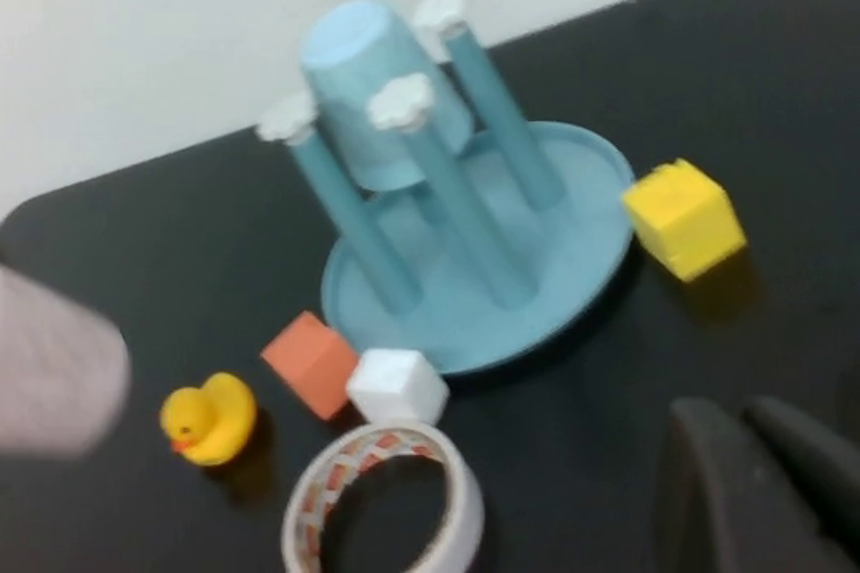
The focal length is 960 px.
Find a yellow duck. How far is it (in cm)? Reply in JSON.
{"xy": [209, 420], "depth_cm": 44.6}
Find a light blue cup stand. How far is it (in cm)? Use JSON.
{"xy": [489, 237], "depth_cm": 40.5}
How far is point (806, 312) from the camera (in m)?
0.353
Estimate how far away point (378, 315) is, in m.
0.461
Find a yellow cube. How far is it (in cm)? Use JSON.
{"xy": [688, 229], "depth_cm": 38.1}
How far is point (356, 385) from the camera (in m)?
0.405
